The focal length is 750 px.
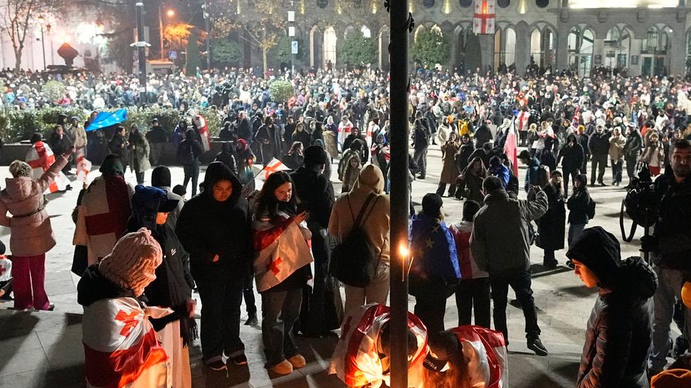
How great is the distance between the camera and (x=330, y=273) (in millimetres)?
6907

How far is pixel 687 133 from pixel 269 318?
13.6 meters

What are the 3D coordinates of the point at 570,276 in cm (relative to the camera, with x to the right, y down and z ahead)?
(295, 108, 966)

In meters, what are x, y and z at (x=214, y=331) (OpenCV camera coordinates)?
(-1.06, 1.13, 6.23)

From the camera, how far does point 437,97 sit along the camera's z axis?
29.5 m

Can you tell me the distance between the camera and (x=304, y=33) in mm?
61001

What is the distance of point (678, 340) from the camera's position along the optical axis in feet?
21.1

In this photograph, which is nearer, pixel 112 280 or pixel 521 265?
pixel 112 280

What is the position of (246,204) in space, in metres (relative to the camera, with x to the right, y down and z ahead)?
(-0.79, 0.09, 6.14)

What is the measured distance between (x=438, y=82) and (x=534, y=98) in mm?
9015

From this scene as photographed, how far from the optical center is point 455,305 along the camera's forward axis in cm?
846

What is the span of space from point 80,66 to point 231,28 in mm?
16947

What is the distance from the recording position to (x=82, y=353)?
671 cm

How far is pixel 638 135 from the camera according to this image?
17.7 meters

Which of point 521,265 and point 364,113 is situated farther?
point 364,113

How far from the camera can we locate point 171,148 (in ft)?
66.9

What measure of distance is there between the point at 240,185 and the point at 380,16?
5594 centimetres

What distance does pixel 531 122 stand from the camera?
21.0 m

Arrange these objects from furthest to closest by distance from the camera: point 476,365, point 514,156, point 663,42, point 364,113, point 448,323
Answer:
point 663,42 > point 364,113 > point 514,156 > point 448,323 > point 476,365

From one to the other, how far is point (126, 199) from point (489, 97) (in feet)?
89.1

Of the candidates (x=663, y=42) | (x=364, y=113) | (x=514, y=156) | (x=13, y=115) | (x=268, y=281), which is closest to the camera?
(x=268, y=281)

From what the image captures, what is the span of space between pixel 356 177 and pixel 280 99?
25.1 m

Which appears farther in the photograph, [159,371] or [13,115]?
[13,115]
